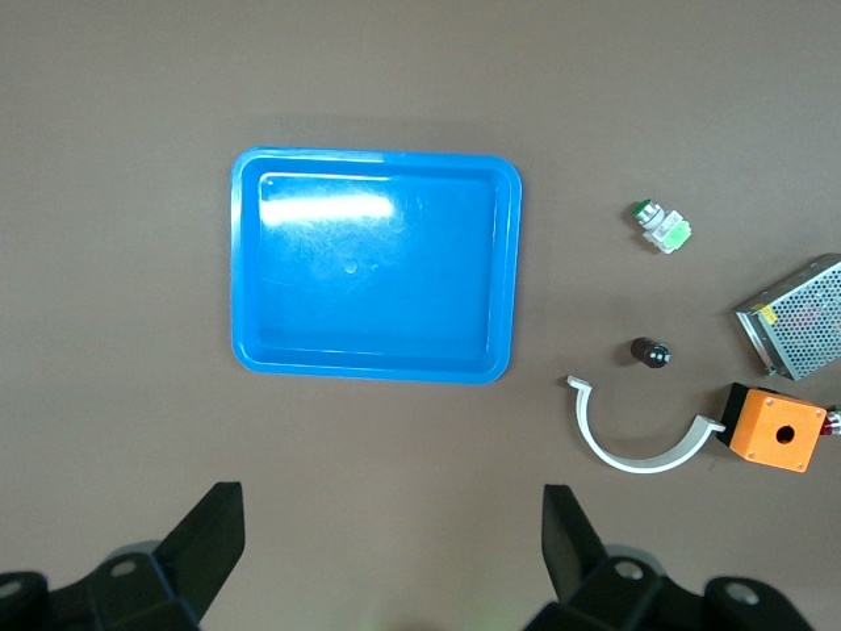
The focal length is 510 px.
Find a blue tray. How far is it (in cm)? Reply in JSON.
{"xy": [373, 271], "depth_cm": 62.3}
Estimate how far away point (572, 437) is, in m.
0.650
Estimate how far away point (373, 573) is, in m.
0.685
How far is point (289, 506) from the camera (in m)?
0.673
